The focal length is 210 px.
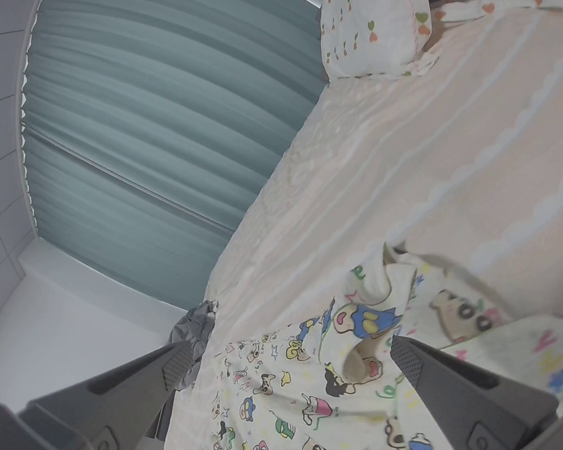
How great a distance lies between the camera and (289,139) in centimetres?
136.7

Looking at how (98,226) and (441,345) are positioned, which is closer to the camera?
(441,345)

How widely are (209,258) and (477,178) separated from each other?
82.70 inches

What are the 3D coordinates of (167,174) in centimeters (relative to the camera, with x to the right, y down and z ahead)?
(-88.1, -39.4, 151.1)

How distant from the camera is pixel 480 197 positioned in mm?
132

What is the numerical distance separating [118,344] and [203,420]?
8.639ft

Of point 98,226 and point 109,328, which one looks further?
point 109,328

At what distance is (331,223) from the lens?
336mm

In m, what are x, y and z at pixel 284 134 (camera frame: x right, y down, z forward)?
(0.022, -0.599, 1.346)

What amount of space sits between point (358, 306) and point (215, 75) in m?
1.460

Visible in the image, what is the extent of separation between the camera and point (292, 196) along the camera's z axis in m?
0.588

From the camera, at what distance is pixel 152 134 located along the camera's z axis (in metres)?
1.327

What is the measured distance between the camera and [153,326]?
225.6 centimetres

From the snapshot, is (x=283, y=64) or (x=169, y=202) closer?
(x=283, y=64)

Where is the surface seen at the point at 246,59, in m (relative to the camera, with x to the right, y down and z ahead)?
(-0.212, -0.989, 1.083)

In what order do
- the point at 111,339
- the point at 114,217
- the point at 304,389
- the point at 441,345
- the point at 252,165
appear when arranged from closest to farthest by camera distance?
the point at 441,345 → the point at 304,389 → the point at 252,165 → the point at 114,217 → the point at 111,339

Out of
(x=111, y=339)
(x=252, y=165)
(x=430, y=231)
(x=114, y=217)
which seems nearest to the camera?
(x=430, y=231)

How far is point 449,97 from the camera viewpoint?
0.203 metres

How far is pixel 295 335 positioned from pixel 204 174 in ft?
4.883

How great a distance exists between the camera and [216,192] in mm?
1600

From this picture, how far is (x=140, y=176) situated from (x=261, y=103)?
3.626ft

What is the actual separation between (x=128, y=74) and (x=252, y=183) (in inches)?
47.10

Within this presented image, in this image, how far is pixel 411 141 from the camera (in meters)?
0.238
